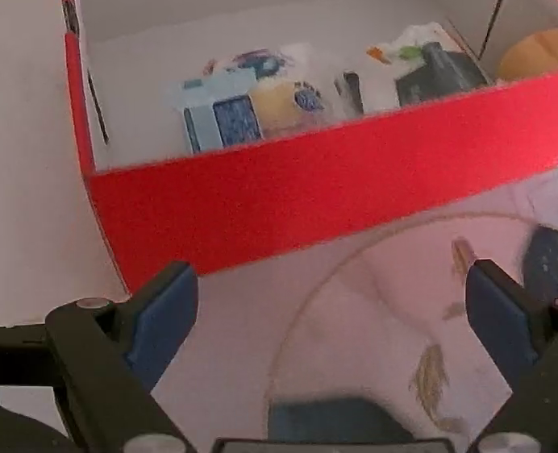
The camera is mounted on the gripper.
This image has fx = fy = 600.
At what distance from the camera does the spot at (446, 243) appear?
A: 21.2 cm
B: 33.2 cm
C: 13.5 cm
B: 33.2 cm

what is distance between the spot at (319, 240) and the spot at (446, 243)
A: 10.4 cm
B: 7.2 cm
B: 7.2 cm

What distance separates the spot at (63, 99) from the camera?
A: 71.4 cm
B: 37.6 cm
B: 37.6 cm

